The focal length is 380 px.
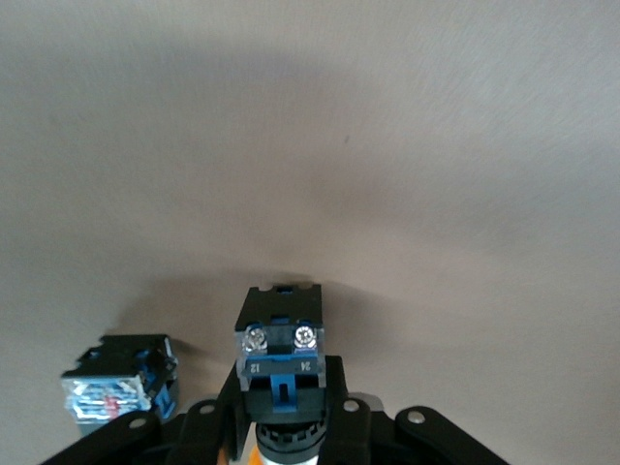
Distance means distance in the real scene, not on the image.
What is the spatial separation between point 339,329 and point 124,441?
0.307 feet

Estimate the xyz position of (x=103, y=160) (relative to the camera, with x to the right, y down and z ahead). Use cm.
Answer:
(-8.2, -3.0, 14.6)

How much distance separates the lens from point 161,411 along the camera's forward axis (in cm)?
16.6

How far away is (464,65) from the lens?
0.125m

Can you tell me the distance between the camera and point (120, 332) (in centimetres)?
17.7

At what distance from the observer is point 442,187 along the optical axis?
14.2 centimetres

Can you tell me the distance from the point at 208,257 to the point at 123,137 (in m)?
0.057

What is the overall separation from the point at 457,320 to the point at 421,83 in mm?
99

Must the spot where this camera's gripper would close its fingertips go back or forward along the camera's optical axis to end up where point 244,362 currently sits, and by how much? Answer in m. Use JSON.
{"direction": "back", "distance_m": 0.035}

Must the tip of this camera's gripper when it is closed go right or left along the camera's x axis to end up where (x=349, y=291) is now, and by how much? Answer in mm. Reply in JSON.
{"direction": "right", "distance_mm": 26}

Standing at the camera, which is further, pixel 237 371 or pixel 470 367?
pixel 470 367

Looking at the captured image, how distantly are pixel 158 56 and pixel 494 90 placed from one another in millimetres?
117

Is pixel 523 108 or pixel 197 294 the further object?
pixel 197 294

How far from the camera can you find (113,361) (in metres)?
0.159

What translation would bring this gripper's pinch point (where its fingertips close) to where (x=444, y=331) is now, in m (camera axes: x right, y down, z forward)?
(0.068, -0.020, 0.002)

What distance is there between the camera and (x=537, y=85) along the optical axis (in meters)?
0.126

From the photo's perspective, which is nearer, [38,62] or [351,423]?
[351,423]

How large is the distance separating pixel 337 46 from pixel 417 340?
0.409 ft

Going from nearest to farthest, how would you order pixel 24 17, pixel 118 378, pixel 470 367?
pixel 24 17 < pixel 118 378 < pixel 470 367

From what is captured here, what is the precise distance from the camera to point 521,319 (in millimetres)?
161

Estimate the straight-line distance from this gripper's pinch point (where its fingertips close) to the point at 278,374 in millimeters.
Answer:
41

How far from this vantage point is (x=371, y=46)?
0.125 meters

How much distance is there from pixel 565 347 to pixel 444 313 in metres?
0.058

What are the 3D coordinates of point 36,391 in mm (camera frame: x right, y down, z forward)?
(-145, 81, 195)

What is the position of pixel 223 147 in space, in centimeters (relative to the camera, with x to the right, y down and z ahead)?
(-3.4, -3.3, 14.1)

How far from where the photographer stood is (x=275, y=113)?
13.5cm

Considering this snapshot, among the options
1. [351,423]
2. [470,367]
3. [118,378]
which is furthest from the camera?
[470,367]
